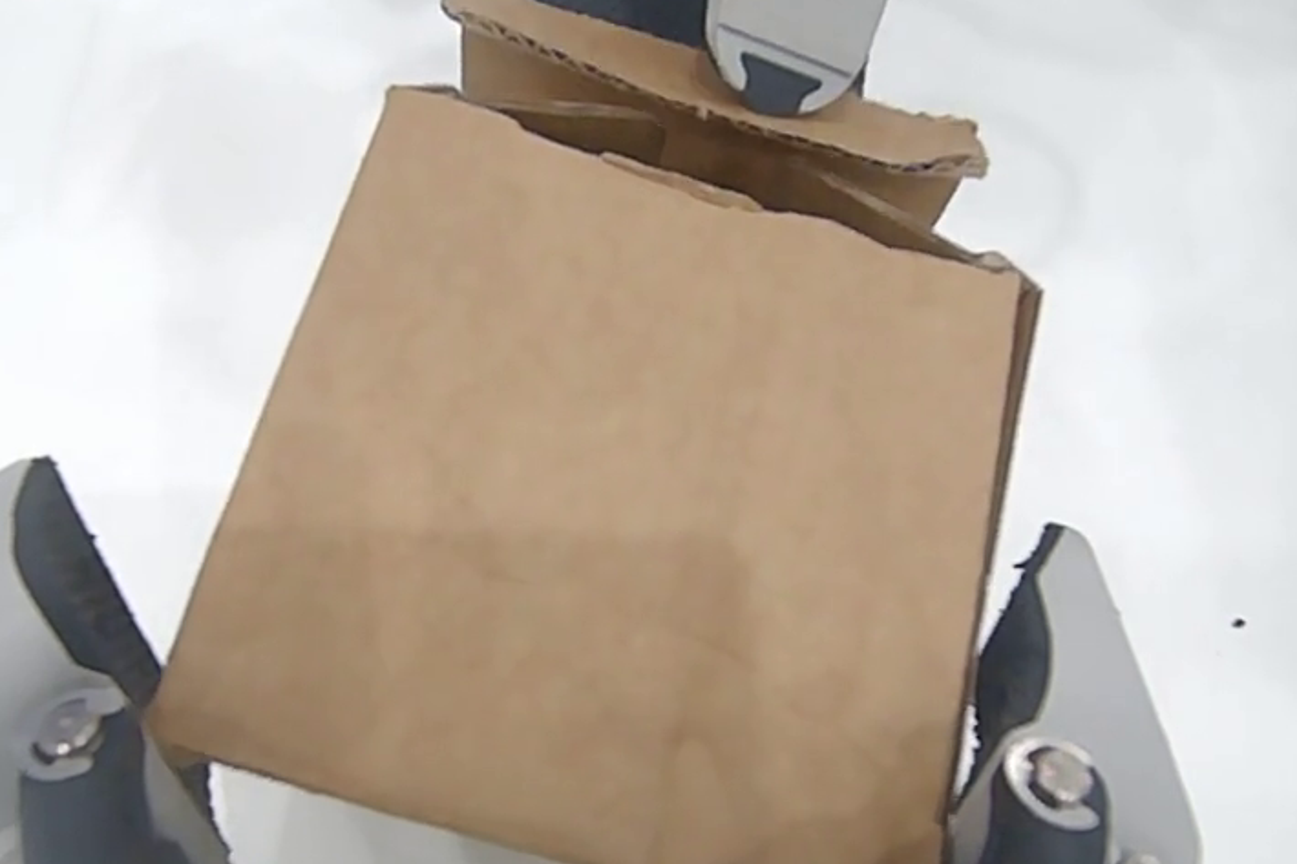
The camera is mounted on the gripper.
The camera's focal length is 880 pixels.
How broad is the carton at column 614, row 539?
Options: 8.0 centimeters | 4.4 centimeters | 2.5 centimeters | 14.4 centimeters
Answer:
8.0 centimeters
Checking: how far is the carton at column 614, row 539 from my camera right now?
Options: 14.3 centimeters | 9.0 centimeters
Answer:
9.0 centimeters
